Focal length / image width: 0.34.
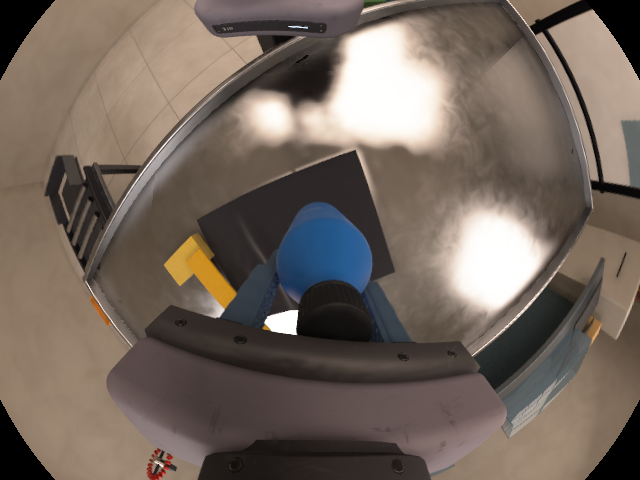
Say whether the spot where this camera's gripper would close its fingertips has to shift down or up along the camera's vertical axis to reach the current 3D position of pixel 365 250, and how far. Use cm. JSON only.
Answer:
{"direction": "up", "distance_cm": 1.9}

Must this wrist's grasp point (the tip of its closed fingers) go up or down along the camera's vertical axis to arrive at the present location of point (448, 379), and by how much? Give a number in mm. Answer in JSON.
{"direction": "down", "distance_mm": 22}

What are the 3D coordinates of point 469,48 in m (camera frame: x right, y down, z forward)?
(0.436, -0.558, 0.336)

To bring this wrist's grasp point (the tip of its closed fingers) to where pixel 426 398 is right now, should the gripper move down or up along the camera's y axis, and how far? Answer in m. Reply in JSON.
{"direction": "down", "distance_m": 0.022}

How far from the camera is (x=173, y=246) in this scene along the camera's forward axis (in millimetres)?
469

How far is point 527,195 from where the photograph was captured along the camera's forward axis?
44.8 cm

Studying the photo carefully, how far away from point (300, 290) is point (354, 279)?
2.9cm

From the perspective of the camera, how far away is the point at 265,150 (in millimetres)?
421

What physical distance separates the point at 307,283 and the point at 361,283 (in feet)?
0.112

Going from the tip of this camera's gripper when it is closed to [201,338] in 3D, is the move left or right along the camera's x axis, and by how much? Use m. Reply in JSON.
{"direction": "left", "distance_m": 0.036}

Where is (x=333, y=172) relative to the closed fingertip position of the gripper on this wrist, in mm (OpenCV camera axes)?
(31, -167, 229)

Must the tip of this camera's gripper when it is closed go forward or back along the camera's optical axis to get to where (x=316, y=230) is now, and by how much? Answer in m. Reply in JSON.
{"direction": "back", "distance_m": 0.078}

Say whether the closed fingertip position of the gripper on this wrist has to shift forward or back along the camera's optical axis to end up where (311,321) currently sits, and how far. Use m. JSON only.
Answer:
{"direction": "back", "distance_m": 0.133}

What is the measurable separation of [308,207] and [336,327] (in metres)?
0.168

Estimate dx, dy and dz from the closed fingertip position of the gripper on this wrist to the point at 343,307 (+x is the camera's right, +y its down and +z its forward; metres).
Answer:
(0.011, -0.002, -0.134)

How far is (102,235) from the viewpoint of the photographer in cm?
40.5

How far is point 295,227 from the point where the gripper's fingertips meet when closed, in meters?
0.076

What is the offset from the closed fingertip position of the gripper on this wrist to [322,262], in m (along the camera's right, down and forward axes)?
(0.005, -0.014, -0.097)

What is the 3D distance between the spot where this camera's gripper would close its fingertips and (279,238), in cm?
27.7

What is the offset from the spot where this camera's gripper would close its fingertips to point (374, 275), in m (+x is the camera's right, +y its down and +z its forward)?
(0.132, 0.058, 0.288)
